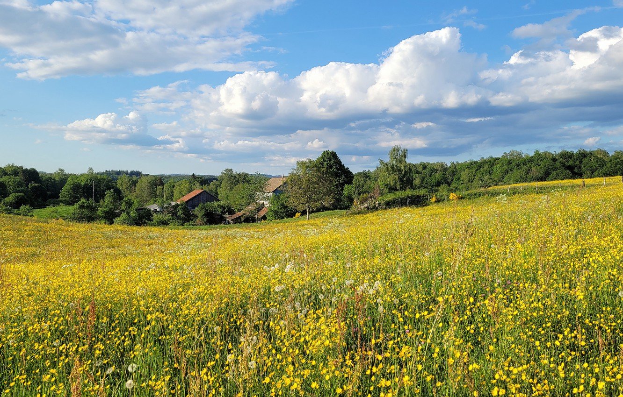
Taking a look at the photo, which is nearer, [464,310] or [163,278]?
[464,310]

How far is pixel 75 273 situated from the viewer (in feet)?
23.4

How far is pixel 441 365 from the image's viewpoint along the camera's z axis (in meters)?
3.24

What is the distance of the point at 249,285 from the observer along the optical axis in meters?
5.38

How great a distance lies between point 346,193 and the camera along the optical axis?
59.1 meters

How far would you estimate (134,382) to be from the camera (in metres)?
3.27

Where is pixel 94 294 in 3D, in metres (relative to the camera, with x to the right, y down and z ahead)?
(-3.45, 1.53, 5.18)

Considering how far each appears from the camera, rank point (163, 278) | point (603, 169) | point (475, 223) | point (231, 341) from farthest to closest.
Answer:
point (603, 169)
point (475, 223)
point (163, 278)
point (231, 341)

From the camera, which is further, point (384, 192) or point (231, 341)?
point (384, 192)

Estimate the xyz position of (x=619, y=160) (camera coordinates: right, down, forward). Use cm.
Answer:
(6905, -853, 7306)

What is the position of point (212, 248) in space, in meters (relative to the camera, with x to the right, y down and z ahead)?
(-3.73, 1.88, 12.30)

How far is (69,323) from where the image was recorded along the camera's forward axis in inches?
180

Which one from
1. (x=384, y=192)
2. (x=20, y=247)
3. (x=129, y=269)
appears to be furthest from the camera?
(x=384, y=192)

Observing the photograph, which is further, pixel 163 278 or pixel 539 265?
pixel 163 278

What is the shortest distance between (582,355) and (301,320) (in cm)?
292

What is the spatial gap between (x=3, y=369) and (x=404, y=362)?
4574 millimetres

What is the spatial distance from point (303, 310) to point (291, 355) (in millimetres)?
815

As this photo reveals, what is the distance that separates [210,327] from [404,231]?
24.5 ft

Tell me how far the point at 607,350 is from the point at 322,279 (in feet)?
11.7

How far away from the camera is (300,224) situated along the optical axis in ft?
112

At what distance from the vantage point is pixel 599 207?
10234 millimetres

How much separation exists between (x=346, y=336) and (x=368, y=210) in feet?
119

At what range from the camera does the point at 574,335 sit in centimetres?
346
